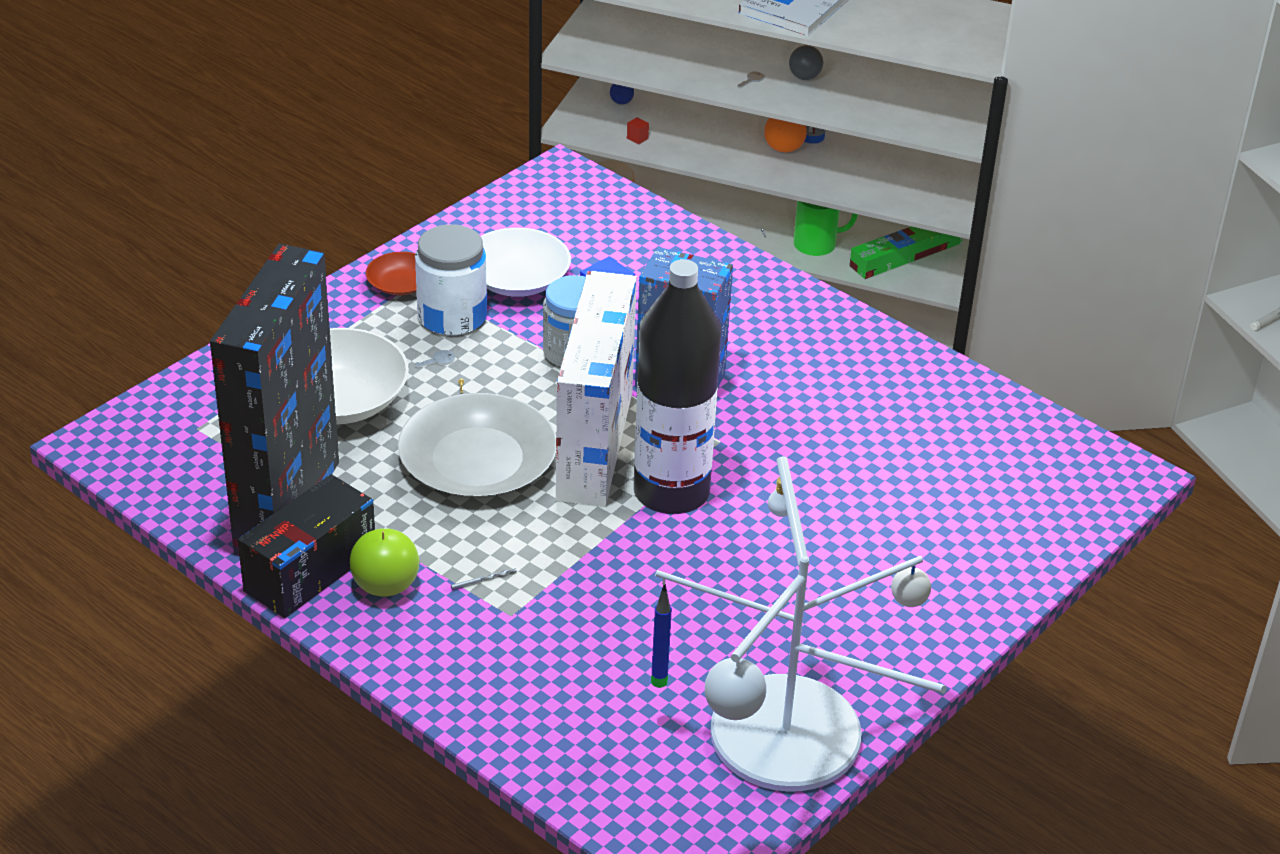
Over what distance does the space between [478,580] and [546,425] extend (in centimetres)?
25.3

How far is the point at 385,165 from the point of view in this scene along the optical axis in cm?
454.9

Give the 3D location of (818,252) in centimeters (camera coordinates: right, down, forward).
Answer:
(30.4, -29.7, 383.2)

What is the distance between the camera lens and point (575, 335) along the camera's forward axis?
8.206ft

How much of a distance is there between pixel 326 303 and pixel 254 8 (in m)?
2.750

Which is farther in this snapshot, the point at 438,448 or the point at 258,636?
the point at 258,636

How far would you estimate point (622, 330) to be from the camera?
2511mm

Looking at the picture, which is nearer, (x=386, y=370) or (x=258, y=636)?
(x=386, y=370)

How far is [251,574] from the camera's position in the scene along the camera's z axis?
7.840 feet

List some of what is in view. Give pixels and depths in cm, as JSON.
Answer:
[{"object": "box", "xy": [595, 388], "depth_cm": 243.5}, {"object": "bowl", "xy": [393, 273], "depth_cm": 286.6}]

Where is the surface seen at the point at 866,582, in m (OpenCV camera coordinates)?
(0.221, 0.152, 2.192)

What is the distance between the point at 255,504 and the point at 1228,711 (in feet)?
5.672

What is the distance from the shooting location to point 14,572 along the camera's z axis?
3612 mm

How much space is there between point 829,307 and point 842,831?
84.5 cm

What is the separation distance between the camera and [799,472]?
260.1 cm

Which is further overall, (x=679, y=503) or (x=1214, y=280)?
(x=1214, y=280)

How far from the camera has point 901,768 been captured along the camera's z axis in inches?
132.02

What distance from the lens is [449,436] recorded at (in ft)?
8.608
